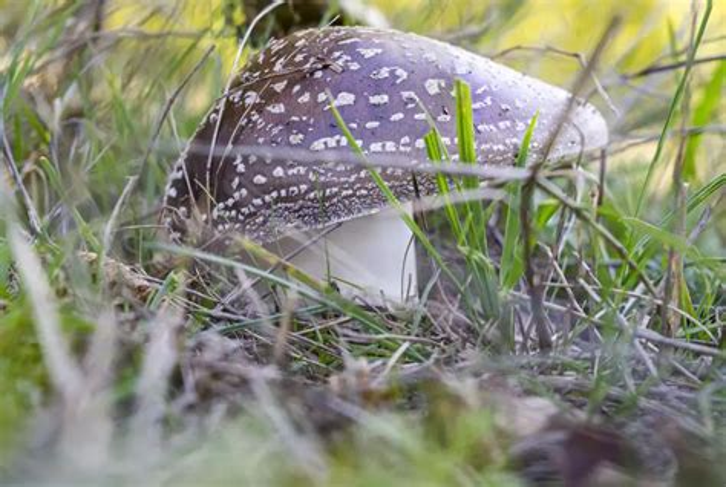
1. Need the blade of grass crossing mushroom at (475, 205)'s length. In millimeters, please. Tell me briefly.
49 millimeters or so.
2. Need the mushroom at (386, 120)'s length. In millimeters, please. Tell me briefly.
100 millimeters or so.
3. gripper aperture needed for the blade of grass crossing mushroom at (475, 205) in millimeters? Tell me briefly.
Around 3 millimeters, I'd say.
